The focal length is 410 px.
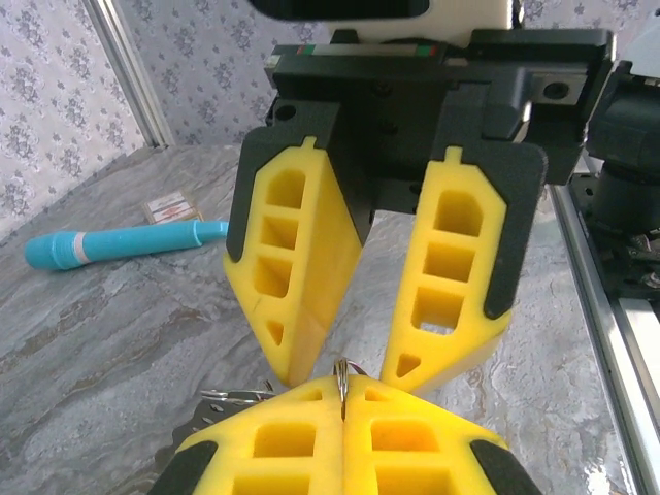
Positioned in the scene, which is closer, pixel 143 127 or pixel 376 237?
pixel 376 237

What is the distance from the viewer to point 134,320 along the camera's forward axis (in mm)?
399

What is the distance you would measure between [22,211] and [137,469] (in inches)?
20.27

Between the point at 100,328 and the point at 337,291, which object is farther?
the point at 100,328

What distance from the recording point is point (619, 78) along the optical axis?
0.32 metres

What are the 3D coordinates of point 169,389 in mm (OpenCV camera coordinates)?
(-135, 115, 327)

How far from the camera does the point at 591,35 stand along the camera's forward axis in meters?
0.10

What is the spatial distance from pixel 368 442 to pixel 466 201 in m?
0.06

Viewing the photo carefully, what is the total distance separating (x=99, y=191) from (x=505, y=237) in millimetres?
708

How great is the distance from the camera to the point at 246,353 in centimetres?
34.6

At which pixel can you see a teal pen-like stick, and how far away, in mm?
(124, 243), 465 mm

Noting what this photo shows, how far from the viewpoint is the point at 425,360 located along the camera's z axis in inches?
3.64

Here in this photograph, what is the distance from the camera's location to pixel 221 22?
68.3 centimetres

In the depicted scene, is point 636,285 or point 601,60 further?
point 636,285

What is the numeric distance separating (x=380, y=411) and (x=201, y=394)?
27.1 cm

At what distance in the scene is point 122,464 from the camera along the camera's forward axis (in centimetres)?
28.2

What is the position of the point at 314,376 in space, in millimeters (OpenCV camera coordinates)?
(-17, 101, 318)

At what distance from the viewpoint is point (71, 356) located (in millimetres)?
372

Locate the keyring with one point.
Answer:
[343, 371]
